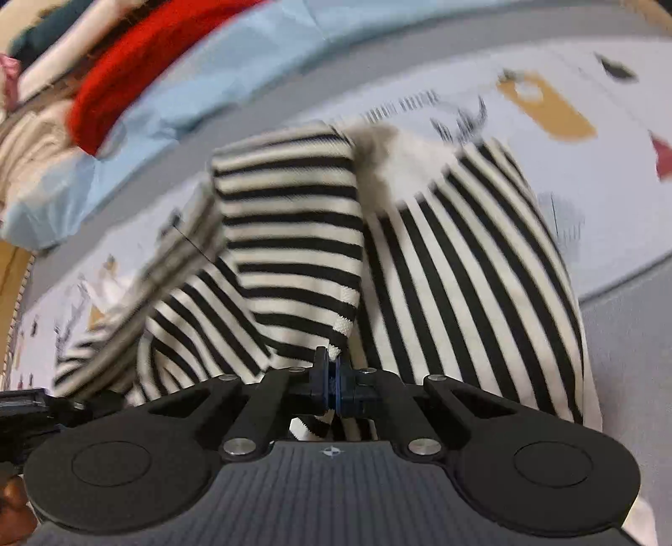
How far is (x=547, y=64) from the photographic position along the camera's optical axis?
238 millimetres

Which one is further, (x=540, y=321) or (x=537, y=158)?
(x=537, y=158)

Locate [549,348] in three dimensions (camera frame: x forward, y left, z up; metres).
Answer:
(0.146, -0.122, -0.038)

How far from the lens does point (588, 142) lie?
18.8cm

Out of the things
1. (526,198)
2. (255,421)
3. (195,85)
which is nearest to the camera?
(255,421)

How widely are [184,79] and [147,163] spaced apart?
0.185m

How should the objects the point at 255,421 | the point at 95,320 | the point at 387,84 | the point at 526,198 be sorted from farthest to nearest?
the point at 95,320, the point at 387,84, the point at 526,198, the point at 255,421

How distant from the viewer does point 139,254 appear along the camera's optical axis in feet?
1.270

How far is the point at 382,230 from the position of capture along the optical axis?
8.60 inches

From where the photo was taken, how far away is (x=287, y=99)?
1.287 feet

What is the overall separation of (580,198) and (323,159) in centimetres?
19.1

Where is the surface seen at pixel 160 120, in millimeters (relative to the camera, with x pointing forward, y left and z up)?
(478, 330, 306)

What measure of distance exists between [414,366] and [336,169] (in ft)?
0.414

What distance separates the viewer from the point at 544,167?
199 mm

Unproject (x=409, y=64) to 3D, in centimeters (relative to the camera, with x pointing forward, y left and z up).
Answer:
(32.3, -9.5, 27.5)

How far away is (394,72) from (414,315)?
0.313m

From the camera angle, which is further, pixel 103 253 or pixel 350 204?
pixel 103 253

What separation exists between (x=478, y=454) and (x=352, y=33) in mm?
525

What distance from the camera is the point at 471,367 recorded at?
0.163 m

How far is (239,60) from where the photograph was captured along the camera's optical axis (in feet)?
1.409

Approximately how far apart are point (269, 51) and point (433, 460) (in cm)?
56.2

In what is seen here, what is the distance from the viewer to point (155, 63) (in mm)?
427
